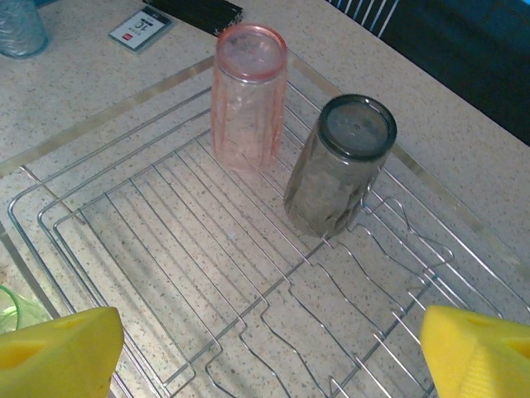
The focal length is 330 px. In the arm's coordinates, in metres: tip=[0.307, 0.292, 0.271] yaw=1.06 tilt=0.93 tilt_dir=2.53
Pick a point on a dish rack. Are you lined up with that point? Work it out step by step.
Dish rack: pixel (238, 306)
Spot straight below the gripper: (236, 351)
Gap right in the image ≈ 0.001 m
Gap up in the image ≈ 0.043 m
Image right, in the arm's axes = (cos(yaw), sin(yaw)) = (cos(1.06), sin(1.06)) = (0.489, 0.872)
Image up, in the arm's axes = (-sin(yaw), cos(yaw)) = (-0.872, 0.489)
Move = gap right × image right + gap up × image up = 0.001 × (0.489, 0.872) + 0.043 × (-0.872, 0.489) = (-0.037, 0.022) m
New position = tip + move = (0.307, 0.292) + (-0.037, 0.022) = (0.270, 0.314) m
Length of the move = √((-0.037)² + 0.022²) = 0.043 m
Lined up (within 0.02 m)? 0.043 ≥ 0.02, so no
